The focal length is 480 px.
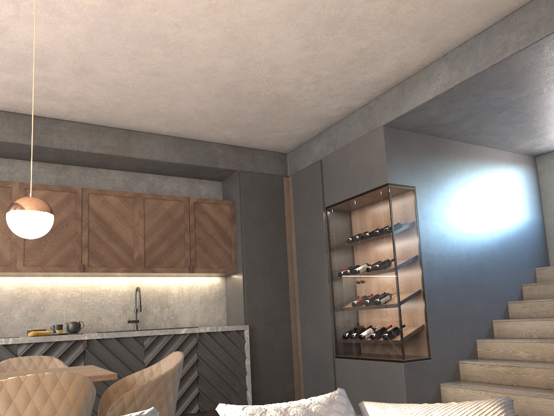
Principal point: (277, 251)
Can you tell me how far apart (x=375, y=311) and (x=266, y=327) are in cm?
145

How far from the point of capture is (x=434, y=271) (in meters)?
4.56

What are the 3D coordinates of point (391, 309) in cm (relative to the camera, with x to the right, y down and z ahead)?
(104, 52, 435)

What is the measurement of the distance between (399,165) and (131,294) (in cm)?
315

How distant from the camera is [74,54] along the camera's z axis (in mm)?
3623

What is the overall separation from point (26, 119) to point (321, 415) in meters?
4.32

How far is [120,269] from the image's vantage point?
4919 millimetres

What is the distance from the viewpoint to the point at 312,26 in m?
3.42

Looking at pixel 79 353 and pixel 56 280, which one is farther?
pixel 56 280

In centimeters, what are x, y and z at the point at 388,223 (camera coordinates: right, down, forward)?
(103, -26, 441)

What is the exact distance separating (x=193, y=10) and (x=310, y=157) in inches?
103

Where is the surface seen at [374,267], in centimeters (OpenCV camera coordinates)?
(93, 15, 457)

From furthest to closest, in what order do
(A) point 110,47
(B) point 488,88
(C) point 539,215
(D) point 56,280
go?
(C) point 539,215 → (D) point 56,280 → (B) point 488,88 → (A) point 110,47

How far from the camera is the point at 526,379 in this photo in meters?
3.96

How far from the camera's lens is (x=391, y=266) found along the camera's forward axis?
4.37m

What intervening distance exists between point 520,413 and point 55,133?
189 inches

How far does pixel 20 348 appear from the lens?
419 centimetres

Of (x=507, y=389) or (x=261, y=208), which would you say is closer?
(x=507, y=389)

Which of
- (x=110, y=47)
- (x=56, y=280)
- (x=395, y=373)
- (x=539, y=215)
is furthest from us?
(x=539, y=215)

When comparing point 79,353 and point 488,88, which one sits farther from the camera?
point 79,353

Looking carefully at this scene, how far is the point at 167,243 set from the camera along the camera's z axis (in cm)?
522

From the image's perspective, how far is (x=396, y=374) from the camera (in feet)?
14.0

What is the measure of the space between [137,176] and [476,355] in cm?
411
